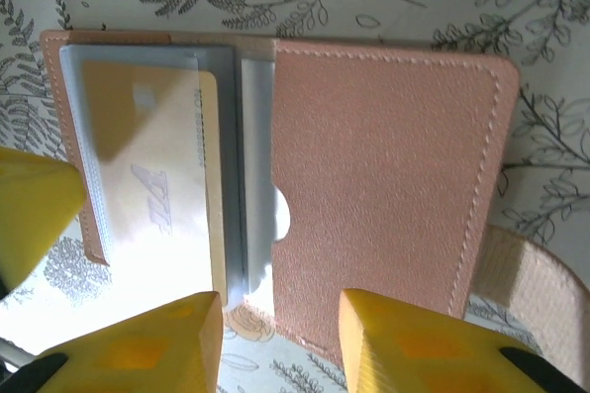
[request] For someone standing in front of the camera and facing it, is the wallet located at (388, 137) to their right or left?
[reply] left
[request] Compared with panning left, does panning the camera right carry less or more chance of the wallet blocking the middle of the view?
[reply] more
